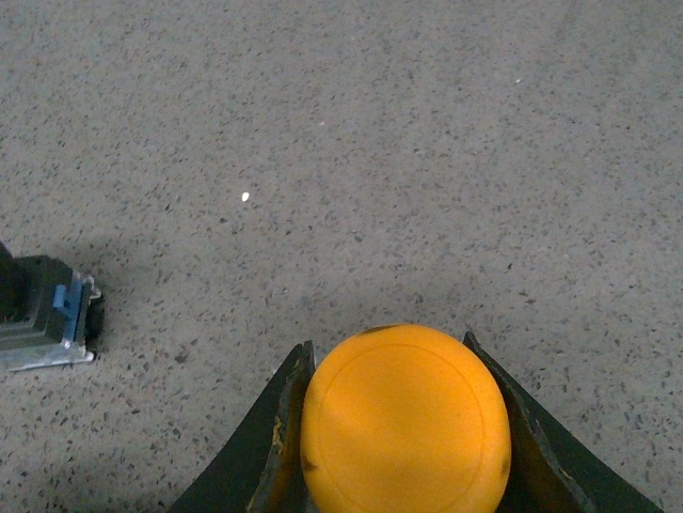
**Question:** The spot at (508, 180) and the spot at (126, 322): which one is nearer to the camera?
**Answer:** the spot at (126, 322)

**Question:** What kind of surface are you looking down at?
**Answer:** A speckled grey surface

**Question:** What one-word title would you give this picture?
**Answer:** Grasp

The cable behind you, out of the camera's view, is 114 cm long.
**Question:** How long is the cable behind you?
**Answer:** The cable behind me is 114 cm long.

**Question:** distance from camera to the point located at (406, 422)? Round it.
**Answer:** approximately 7 cm

**Question:** In terms of distance to the camera, which is greater: the spot at (656, 200) or the spot at (421, 448)?
**Answer:** the spot at (656, 200)

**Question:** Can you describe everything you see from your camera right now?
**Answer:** A rounded orange object is at the bottom of the view, between the dark fingers of my gripper. At the left edge there is a dark, boxy object with a blue part and a shiny metallic piece, only partly in view. The rest of the scene is a mostly bare, speckled grey surface.

